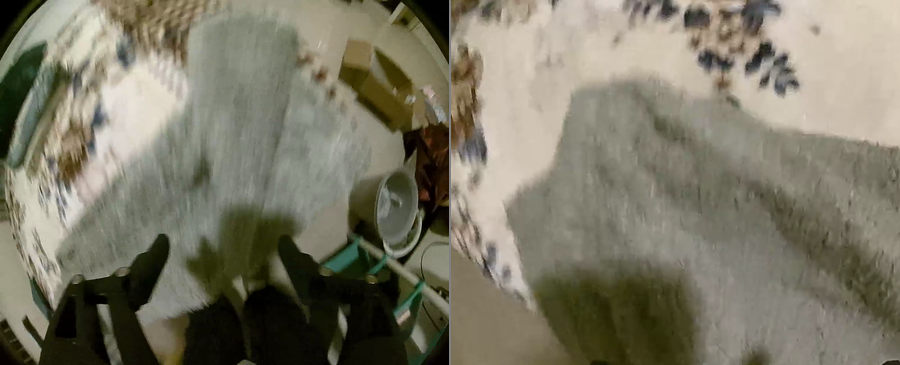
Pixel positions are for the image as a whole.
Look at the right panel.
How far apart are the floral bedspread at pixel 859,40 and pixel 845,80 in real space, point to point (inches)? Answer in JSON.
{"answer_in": 1.8}
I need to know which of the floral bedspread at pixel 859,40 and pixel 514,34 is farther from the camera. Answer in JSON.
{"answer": "pixel 514,34"}
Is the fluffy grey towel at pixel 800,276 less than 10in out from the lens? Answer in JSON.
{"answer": true}
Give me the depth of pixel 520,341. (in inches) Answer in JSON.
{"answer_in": 30.4}
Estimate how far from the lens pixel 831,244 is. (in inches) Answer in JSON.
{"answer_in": 7.6}
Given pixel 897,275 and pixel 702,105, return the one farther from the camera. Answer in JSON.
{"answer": "pixel 702,105"}
